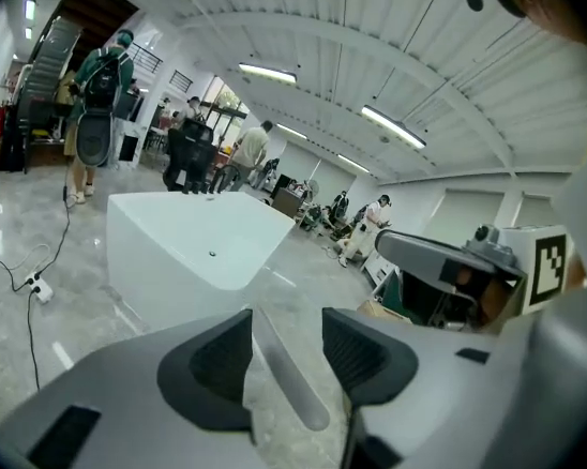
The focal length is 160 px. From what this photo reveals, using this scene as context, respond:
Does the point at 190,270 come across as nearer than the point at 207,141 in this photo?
Yes

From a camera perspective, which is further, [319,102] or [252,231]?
[319,102]

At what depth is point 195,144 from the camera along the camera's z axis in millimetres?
1145

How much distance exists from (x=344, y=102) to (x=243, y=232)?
10.828 feet

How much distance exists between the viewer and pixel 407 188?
383.1 cm

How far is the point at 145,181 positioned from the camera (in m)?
1.882

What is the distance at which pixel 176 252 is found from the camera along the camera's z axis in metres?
0.470

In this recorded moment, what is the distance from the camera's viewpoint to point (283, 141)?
4.770 meters

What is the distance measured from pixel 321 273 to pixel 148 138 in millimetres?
4236

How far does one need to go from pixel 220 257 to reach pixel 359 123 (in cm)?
390.0

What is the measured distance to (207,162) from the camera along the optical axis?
4.334 ft

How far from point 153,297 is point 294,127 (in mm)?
5450

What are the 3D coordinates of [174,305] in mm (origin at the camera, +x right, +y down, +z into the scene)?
(-453, 277, 499)

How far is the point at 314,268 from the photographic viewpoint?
2524 mm

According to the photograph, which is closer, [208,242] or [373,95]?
[208,242]

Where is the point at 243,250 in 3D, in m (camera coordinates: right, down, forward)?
(-0.232, 0.073, 0.731)

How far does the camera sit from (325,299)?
74.62 inches

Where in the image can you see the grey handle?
(296, 388)
